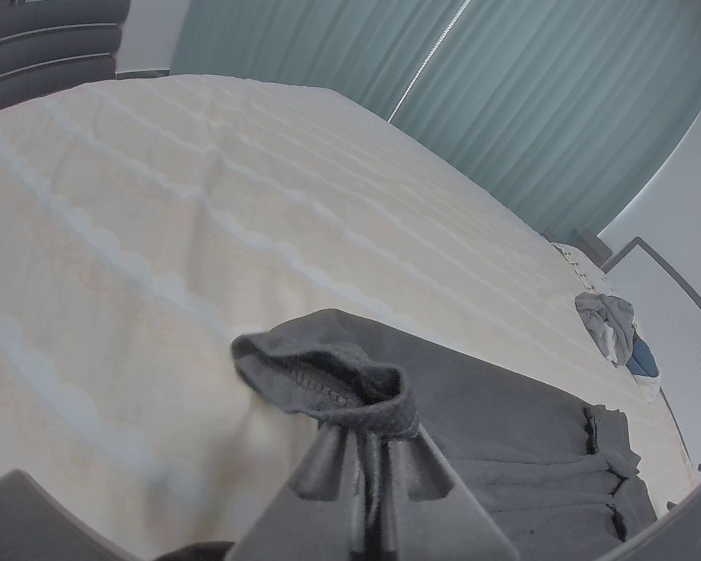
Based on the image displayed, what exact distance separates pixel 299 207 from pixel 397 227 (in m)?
0.13

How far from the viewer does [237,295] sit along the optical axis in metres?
0.15

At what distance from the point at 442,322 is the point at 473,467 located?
13.3cm

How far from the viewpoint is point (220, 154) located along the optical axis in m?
0.23

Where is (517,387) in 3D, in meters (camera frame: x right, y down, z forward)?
(0.152, 0.101, 0.198)

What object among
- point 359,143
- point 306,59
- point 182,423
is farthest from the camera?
point 306,59

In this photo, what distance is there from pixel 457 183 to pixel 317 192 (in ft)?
2.39

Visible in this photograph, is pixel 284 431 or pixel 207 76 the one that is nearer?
pixel 284 431

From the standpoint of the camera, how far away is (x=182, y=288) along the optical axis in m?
0.14

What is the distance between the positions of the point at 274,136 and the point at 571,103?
1.71 meters

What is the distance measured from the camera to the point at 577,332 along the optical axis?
1.444ft

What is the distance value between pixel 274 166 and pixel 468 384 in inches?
11.41

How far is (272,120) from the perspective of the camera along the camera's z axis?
1.231ft

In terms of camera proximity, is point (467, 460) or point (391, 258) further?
point (391, 258)

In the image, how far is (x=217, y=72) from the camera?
131.7cm

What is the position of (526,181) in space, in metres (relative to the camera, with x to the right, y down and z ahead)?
(1.111, -0.622, 1.330)

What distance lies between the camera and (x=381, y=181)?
1.330 ft

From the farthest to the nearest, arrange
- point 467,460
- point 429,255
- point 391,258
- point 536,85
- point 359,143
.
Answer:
point 536,85 → point 359,143 → point 429,255 → point 391,258 → point 467,460

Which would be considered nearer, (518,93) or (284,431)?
(284,431)

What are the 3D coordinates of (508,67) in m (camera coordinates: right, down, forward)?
(0.840, -1.159, 0.963)

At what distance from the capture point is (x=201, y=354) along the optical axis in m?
0.12

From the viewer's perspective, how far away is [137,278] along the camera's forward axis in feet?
0.40

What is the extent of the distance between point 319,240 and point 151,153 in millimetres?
180
